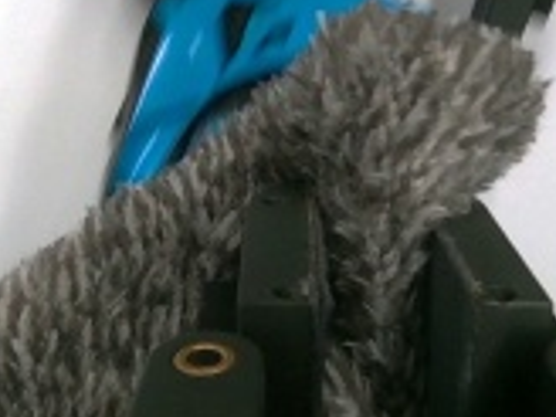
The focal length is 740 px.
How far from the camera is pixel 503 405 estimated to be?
0.08 metres

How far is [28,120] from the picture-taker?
16.9 centimetres

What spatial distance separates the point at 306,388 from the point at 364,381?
0.62 inches

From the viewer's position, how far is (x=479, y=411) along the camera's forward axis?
0.08m

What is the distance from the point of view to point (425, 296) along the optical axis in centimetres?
9.1

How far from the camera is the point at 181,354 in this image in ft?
0.24

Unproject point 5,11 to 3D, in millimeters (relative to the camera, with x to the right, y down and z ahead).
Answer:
(-66, -47, 177)

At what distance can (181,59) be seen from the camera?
0.15 m

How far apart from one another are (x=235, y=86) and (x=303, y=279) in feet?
0.27

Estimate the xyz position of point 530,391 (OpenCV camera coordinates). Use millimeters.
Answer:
(26, 19, 75)

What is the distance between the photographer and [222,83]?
15.1cm

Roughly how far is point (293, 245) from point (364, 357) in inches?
0.69

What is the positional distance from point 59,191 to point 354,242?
0.09 metres

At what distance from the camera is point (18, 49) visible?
174mm

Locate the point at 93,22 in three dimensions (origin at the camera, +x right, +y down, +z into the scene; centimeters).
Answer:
(-4.4, -4.5, 17.7)

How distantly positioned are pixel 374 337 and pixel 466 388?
1.6 centimetres

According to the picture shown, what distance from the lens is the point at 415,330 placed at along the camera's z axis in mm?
91
